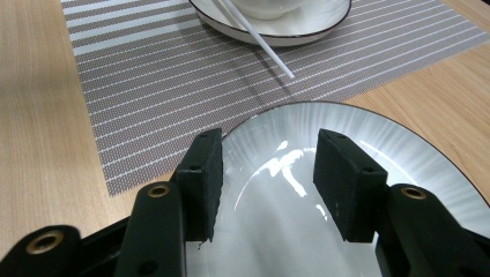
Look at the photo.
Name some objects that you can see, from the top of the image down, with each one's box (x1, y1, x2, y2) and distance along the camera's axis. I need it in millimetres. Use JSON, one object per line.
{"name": "white ceramic plate", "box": [190, 0, 351, 46], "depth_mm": 279}
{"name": "striped woven placemat", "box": [61, 0, 489, 195], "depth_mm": 232}
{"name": "white ceramic plate", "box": [187, 103, 490, 277], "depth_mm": 162}

